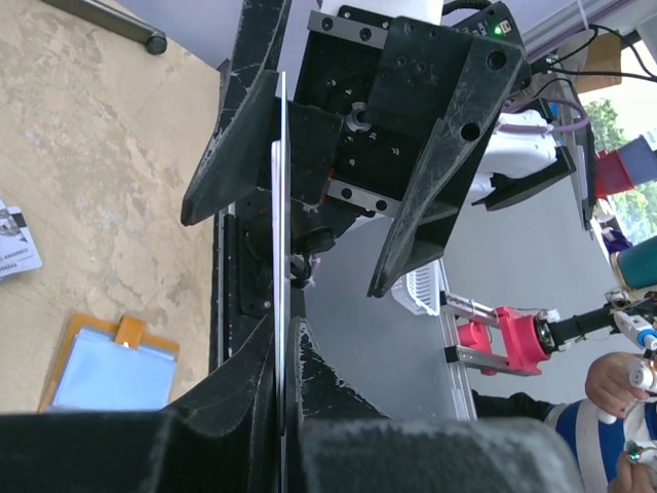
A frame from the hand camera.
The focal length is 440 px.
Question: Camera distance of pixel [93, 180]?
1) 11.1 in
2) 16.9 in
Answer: 2

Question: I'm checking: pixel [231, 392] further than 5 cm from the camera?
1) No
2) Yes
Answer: 2

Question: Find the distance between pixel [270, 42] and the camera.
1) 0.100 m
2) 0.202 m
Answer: 2

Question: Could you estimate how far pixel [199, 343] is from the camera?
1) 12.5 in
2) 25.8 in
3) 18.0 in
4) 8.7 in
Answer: 3

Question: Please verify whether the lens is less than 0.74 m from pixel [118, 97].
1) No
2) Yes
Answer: 2

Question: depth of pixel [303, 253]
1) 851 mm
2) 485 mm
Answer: 2

